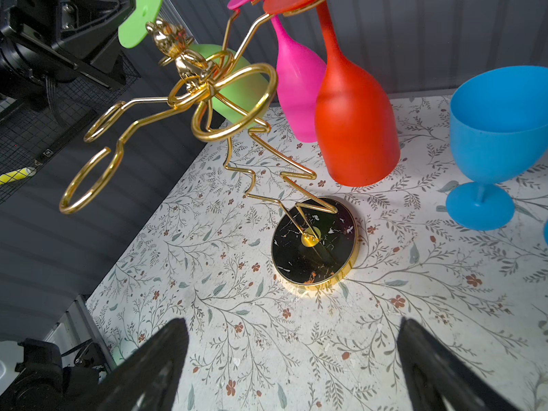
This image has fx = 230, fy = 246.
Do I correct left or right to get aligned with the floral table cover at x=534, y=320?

Right

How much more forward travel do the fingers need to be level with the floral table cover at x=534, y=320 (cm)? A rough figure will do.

Roughly 10 cm

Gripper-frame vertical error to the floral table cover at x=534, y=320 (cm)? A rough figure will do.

Down: 12 cm

